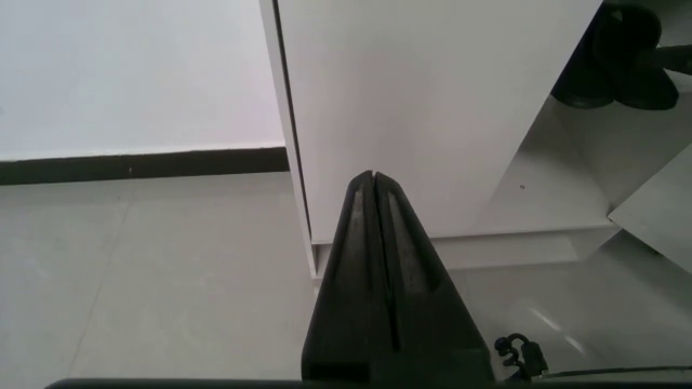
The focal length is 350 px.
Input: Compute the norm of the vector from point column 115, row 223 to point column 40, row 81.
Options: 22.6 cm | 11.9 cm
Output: 22.6 cm
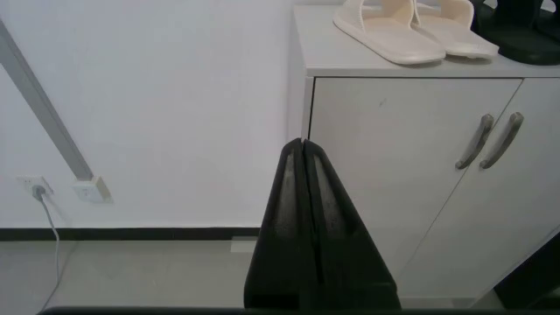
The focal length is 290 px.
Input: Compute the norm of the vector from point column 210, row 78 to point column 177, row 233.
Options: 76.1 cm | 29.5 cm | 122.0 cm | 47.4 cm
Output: 47.4 cm
